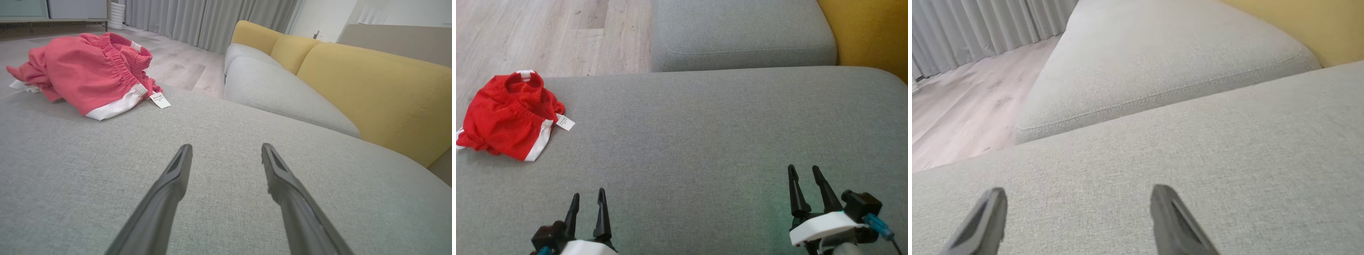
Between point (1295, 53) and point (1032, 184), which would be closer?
point (1032, 184)

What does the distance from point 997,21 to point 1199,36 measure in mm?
3426

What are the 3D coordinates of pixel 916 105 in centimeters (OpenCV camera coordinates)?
(-179.3, -19.7, 267.2)

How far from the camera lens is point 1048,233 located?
265mm

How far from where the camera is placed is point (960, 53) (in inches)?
147.19

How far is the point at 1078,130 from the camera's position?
47.4cm

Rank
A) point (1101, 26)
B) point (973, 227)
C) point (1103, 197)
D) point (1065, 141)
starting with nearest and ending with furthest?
point (973, 227), point (1103, 197), point (1065, 141), point (1101, 26)

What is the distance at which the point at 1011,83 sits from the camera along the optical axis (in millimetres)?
2438

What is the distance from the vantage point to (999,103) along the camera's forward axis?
6.738ft

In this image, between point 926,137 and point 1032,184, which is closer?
point 1032,184

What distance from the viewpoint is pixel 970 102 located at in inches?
89.81

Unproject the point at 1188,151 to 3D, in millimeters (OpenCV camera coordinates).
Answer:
(44, 22, 333)

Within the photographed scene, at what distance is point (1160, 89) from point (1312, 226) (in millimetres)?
417

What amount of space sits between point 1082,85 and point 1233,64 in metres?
0.266

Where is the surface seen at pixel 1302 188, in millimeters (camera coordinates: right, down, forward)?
(111, 43, 263)

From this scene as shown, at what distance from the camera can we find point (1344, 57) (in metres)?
0.619

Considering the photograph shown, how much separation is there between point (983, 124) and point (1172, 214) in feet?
6.151

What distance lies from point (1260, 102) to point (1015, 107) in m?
1.692

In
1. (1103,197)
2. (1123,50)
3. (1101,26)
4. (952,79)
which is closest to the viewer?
(1103,197)

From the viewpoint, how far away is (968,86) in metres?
2.714

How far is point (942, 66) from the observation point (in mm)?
3771

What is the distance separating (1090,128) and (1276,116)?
218 mm

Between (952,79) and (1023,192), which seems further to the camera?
(952,79)
